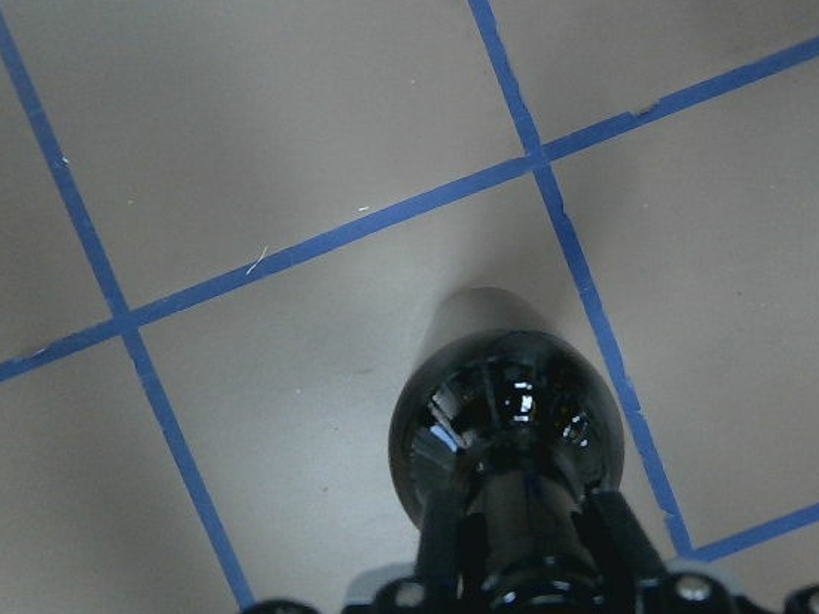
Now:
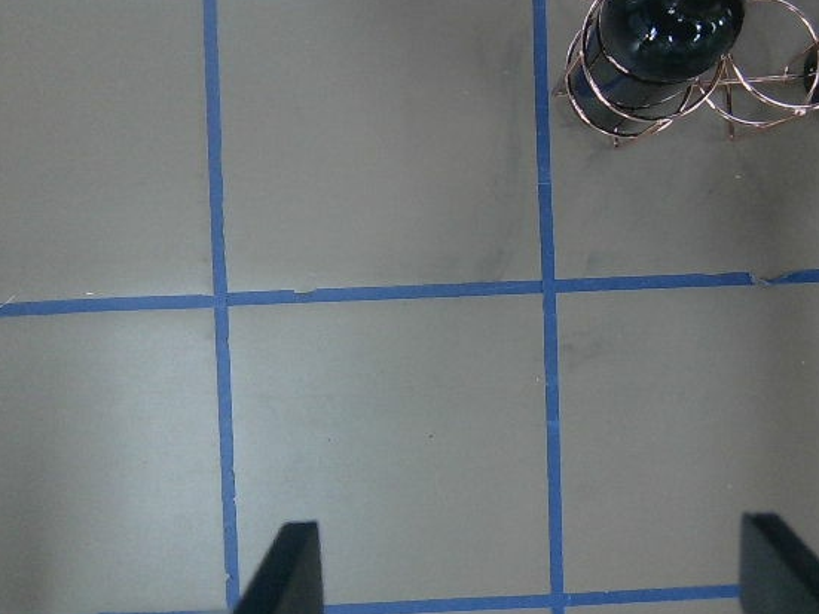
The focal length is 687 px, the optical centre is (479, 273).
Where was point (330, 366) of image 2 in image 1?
[710, 198]
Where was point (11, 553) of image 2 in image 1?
[375, 577]
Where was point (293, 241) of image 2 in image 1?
[608, 46]
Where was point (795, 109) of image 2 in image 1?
out of view
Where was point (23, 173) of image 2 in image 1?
[221, 80]
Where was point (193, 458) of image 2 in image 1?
hidden
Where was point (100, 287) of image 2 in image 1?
[374, 197]
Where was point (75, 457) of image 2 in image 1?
hidden
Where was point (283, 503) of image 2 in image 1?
[703, 399]
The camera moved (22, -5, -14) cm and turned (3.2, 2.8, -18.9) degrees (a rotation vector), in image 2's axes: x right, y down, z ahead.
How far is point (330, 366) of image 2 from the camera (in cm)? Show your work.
Same point in image 1: (710, 198)
Lens distortion: small
Without the rotation = (710, 198) rotated by (-3.2, -2.8, 18.9) degrees = (679, 309)
Parallax in x = 679 − 330 = 349 px
Pixels from centre = 679 − 479 = 200 px
Depth = (focal length × move right − pixels from centre × move ahead) / parallax = (687 × 22 − 200 × (-14)) / 349 = (15114 − (-2800)) / 349 = 17914 / 349 = 51.3 cm
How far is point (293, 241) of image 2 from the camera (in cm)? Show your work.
Same point in image 1: (608, 46)
Lens distortion: small
Without the rotation = (608, 46) rotated by (-3.2, -2.8, 18.9) degrees = (631, 136)
Parallax in x = 631 − 293 = 338 px
Pixels from centre = 631 − 479 = 152 px
Depth = (focal length × move right − pixels from centre × move ahead) / parallax = (687 × 22 − 152 × (-14)) / 338 = (15114 − (-2128)) / 338 = 17242 / 338 = 51.0 cm
